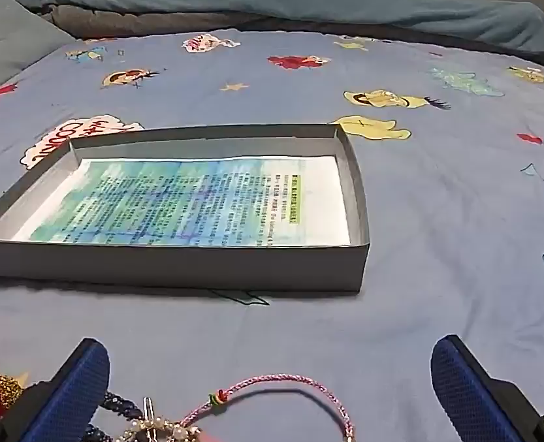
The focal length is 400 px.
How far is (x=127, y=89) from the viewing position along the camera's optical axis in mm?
647

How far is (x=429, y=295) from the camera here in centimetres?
23.5

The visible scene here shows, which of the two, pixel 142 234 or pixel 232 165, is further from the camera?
pixel 232 165

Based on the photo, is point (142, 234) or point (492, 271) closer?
point (492, 271)

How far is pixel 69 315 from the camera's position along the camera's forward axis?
22.8 cm

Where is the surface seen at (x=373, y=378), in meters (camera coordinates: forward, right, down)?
(0.183, 0.051, 0.078)

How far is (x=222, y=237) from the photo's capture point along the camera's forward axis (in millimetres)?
296

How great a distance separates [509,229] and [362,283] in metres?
0.146

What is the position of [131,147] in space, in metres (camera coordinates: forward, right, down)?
(0.399, -0.147, -0.078)

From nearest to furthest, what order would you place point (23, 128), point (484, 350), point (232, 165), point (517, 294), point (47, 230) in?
1. point (484, 350)
2. point (517, 294)
3. point (47, 230)
4. point (232, 165)
5. point (23, 128)

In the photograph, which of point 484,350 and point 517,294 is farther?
point 517,294

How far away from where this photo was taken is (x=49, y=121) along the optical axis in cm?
53.6

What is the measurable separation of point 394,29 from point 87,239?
1.068 meters

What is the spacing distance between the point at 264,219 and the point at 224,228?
0.032 meters

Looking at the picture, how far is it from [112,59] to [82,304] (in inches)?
30.99

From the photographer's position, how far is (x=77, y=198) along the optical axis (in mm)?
356

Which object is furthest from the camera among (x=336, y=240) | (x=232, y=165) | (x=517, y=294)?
(x=232, y=165)

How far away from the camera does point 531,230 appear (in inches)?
11.28

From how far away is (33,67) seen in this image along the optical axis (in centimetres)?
83.4

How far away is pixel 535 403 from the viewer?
0.161 m

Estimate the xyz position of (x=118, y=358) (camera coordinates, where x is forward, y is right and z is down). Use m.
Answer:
(0.202, -0.085, 0.076)

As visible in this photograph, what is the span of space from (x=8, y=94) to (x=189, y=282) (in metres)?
0.700

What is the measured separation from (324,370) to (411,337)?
54 millimetres
